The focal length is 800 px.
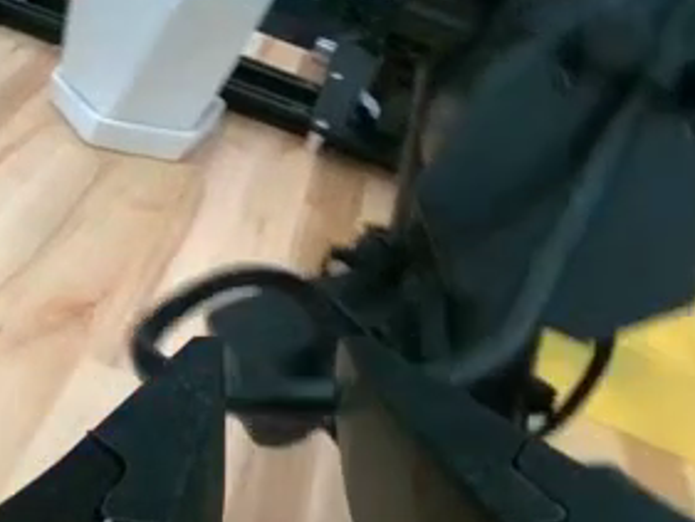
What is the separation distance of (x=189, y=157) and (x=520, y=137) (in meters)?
0.436

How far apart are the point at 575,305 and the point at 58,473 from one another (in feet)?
0.498

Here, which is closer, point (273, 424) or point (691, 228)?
point (691, 228)

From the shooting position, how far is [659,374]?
19.37 inches

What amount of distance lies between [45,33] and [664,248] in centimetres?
59.1

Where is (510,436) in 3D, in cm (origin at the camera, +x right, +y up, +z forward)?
(1.5, -1.6, 7.9)

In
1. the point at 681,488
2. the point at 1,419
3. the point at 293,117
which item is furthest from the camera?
the point at 293,117

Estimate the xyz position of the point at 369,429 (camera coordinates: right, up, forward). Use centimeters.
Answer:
(0.2, -1.9, 9.1)

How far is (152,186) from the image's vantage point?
0.541 meters

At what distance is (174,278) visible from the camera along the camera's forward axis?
47.7 centimetres

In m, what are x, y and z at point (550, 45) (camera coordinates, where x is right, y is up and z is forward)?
(0.043, 0.047, 0.182)

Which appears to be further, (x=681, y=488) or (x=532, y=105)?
(x=681, y=488)

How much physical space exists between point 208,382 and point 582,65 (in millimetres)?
130

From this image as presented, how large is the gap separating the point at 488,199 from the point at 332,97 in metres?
0.521

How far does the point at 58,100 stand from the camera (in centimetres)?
56.8

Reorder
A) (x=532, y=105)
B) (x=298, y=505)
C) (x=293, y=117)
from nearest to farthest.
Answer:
1. (x=532, y=105)
2. (x=298, y=505)
3. (x=293, y=117)

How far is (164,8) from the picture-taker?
0.490 metres

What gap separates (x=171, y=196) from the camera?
54.2cm

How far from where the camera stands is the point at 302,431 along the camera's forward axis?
246mm

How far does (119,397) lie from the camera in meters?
0.393

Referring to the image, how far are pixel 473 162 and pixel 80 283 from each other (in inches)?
12.44

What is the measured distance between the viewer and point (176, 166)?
571 millimetres

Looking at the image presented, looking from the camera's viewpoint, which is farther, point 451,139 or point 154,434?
point 451,139
